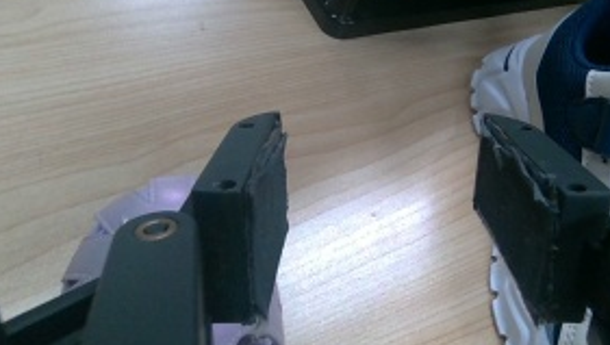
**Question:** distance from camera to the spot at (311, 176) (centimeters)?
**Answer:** That's 22.6 centimeters.

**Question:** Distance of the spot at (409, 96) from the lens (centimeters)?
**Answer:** It's about 26.9 centimeters away.

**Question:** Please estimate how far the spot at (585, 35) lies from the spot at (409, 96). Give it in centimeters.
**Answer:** Straight line: 9.6 centimeters.

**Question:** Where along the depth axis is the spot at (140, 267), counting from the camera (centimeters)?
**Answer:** That's 6.7 centimeters.

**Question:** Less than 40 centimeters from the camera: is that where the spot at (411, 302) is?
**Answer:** Yes

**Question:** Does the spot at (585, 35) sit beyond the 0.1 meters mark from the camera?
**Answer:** Yes

